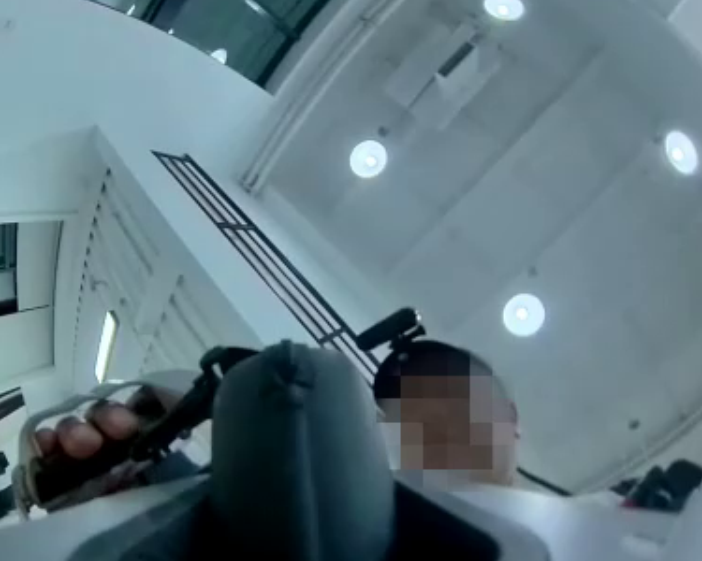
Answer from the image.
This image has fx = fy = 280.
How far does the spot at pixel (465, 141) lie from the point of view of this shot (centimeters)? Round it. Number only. 343
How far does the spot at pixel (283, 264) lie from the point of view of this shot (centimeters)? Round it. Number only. 267
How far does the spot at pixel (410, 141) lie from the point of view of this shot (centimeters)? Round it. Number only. 363
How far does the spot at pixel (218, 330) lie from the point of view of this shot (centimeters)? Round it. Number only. 185
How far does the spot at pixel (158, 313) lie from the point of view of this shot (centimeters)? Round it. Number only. 198
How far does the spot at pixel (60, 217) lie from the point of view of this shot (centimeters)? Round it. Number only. 214
